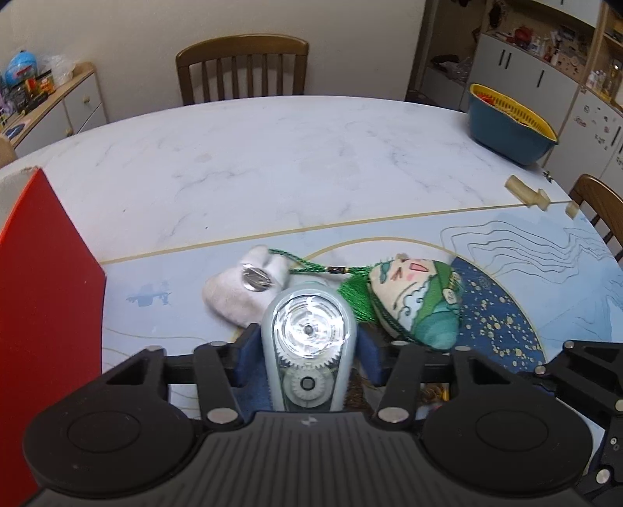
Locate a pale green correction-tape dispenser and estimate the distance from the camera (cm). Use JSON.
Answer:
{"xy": [308, 343], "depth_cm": 13.2}

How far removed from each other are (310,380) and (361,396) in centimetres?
4.4

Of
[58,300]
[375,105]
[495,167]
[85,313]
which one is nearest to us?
[58,300]

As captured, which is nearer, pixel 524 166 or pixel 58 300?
pixel 58 300

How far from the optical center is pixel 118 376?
70 mm

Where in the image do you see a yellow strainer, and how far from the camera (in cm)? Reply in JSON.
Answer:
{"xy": [520, 113], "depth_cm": 39.6}

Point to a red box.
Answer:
[43, 296]

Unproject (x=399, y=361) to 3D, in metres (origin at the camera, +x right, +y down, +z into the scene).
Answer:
(0.030, 0.033, 0.088)

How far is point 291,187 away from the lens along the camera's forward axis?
27.2cm

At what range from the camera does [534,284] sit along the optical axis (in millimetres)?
221

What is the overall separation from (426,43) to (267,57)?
2.30 m

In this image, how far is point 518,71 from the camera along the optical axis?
1349mm

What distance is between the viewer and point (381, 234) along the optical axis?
0.796 ft

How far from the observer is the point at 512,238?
25.8 centimetres

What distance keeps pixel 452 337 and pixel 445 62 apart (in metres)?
3.02

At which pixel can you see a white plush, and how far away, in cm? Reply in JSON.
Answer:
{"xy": [241, 295], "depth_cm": 16.6}

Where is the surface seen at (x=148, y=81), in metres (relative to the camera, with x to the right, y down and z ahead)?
(-0.579, -0.646, 0.797)

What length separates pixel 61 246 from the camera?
131 millimetres

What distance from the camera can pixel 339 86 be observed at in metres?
1.04

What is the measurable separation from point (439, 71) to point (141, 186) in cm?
292.8

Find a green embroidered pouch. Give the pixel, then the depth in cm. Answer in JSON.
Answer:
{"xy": [419, 304], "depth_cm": 14.8}
